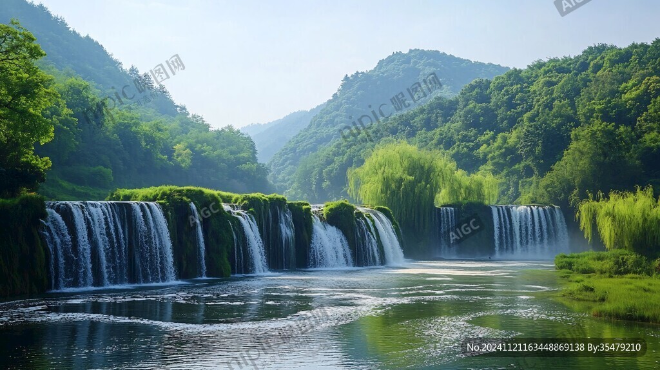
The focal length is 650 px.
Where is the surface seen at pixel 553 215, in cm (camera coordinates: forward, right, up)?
(5619, 1941, -266)

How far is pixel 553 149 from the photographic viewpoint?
73.9 m

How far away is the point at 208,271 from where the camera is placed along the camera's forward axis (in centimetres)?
3153

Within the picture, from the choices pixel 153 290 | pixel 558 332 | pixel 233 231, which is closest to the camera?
pixel 558 332

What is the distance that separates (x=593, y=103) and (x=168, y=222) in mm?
57792

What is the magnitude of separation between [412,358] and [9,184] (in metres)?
19.6

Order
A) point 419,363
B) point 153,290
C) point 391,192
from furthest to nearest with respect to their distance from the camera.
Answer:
point 391,192, point 153,290, point 419,363

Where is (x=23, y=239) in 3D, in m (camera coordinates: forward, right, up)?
(23.72, -11.24, -2.00)

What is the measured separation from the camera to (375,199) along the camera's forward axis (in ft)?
165

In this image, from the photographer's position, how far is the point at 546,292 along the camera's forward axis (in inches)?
1002

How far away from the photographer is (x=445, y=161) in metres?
53.4

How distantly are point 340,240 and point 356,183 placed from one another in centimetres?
1727

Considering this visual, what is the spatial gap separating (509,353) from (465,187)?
41.7 metres

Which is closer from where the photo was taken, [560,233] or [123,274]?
[123,274]

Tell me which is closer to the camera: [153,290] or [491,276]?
[153,290]

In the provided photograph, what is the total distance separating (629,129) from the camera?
6288 centimetres

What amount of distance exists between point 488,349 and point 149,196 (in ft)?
70.6

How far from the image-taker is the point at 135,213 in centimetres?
2848

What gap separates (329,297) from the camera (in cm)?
2397

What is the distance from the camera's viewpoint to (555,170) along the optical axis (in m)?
62.3

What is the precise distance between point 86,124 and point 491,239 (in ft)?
151

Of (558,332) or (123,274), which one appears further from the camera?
(123,274)

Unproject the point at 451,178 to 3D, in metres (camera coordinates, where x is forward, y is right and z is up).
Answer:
(54.62, 10.27, 0.52)
